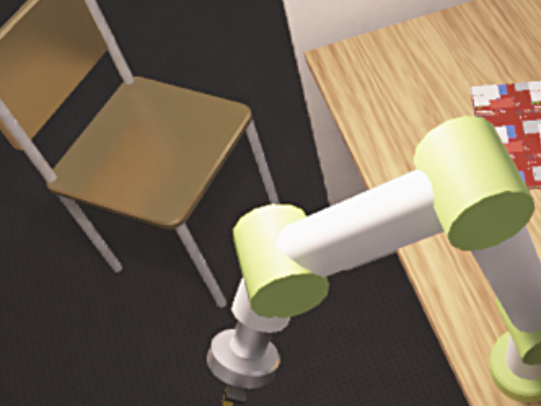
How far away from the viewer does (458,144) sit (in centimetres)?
60.1

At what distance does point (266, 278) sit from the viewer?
0.712 metres

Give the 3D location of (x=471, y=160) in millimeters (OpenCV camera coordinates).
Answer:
(168, -37, 588)

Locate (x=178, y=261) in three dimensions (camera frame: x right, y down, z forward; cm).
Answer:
(-28.5, 19.0, 239.1)

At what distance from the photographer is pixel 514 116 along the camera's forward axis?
128.5cm

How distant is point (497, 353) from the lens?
994 mm

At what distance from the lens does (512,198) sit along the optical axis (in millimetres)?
573

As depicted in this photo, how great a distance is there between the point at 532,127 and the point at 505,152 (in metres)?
0.713

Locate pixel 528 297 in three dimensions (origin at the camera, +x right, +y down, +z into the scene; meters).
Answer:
(0.283, 0.103, 0.753)

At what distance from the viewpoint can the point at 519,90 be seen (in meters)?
1.321

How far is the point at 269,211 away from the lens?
0.757 meters

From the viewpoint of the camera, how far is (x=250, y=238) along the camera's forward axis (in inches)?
29.44

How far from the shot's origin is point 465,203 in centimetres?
57.2
